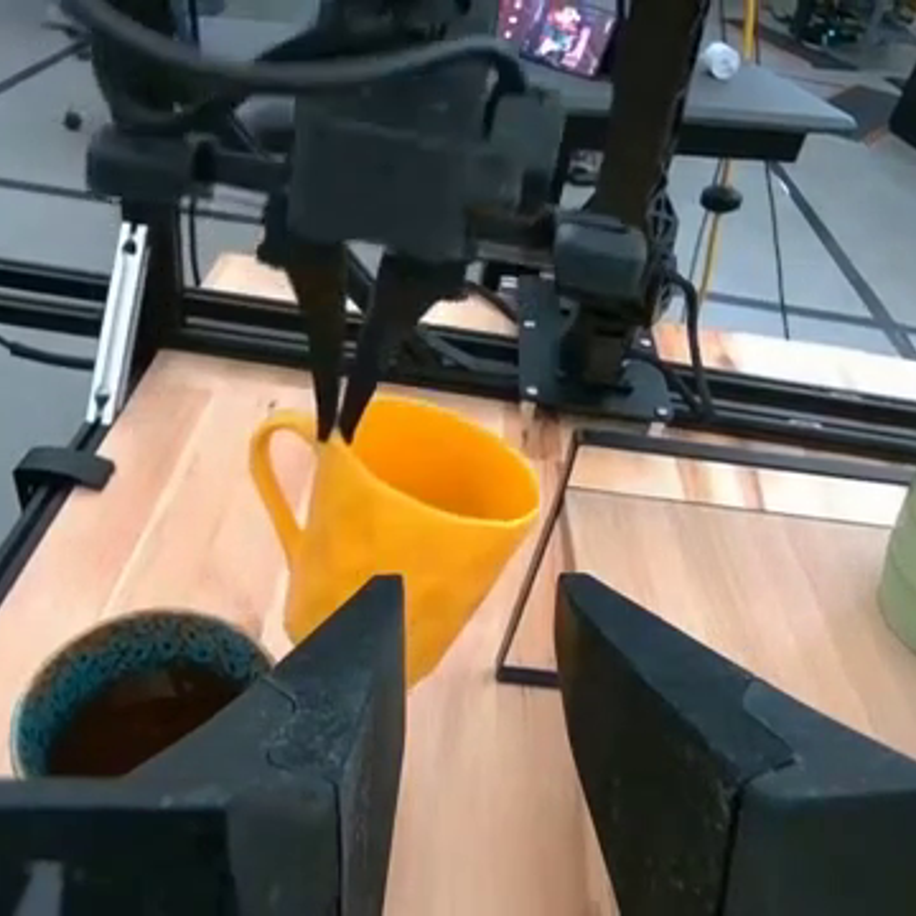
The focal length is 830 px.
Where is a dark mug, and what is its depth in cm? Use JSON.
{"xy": [143, 678], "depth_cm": 35.2}
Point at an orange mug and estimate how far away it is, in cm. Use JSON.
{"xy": [436, 522], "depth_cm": 29.5}
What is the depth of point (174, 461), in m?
0.58
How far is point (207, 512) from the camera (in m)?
0.55
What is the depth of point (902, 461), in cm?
68.3
